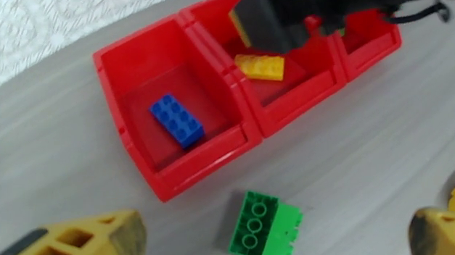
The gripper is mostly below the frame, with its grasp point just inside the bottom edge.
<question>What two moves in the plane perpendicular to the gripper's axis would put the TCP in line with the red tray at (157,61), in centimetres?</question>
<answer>The sideways and vertical offset from the gripper's axis to the red tray at (157,61) is 14.6 cm left and 5.9 cm down.</answer>
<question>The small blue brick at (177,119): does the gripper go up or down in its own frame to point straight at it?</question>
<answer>For pointing at the small blue brick at (177,119), the required vertical shift in the end effector's frame is down.</answer>
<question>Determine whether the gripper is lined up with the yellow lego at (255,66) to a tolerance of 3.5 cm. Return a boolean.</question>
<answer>False</answer>
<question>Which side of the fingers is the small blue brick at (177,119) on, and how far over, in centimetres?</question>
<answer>Roughly 10.4 cm left for the small blue brick at (177,119).</answer>
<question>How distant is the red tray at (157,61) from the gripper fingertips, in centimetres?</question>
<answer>About 32.8 cm.</answer>
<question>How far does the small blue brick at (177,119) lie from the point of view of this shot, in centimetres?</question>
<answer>32.5 cm or so.</answer>
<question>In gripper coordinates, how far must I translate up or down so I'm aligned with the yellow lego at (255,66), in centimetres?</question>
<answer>The up/down offset of the yellow lego at (255,66) from the tool axis, in the end effector's frame, is 7.0 cm down.</answer>
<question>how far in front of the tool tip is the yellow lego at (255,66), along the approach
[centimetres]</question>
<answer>Around 29.6 cm to go.</answer>
